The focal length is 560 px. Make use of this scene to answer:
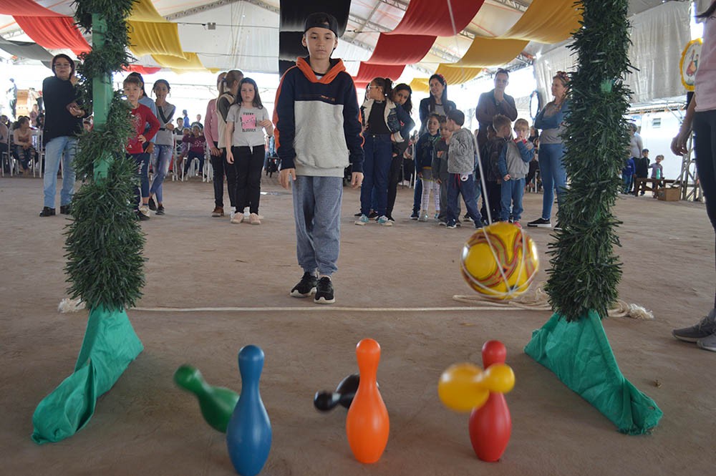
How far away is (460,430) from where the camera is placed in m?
1.83

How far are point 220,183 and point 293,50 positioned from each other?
12.9 m

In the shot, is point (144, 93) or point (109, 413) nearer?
point (109, 413)

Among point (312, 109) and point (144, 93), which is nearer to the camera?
point (312, 109)

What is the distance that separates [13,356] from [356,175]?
1969 mm

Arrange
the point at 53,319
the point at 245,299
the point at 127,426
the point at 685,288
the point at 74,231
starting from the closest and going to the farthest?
the point at 127,426 < the point at 74,231 < the point at 53,319 < the point at 245,299 < the point at 685,288

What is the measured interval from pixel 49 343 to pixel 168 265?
5.59 feet

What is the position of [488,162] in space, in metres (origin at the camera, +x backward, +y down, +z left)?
(-6.76, -0.90, -1.57)

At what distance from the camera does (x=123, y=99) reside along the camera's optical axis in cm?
220

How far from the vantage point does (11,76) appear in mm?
25469

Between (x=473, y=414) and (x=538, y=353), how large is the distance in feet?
3.11

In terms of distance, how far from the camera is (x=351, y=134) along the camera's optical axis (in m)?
3.35

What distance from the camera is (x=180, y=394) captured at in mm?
2035

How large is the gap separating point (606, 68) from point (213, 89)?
3204 centimetres

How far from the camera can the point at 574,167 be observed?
223cm

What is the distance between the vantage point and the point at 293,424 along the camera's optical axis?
1.83m

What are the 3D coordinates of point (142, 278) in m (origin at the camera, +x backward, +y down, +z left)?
(-2.31, 0.16, 0.88)

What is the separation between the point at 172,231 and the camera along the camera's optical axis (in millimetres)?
5809

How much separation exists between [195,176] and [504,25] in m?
10.7

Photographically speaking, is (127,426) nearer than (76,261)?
Yes

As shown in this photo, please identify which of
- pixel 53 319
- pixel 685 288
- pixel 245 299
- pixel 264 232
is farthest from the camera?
pixel 264 232

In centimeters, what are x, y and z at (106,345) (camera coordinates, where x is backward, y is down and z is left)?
(-210, 40, 94)

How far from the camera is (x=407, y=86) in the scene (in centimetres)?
682
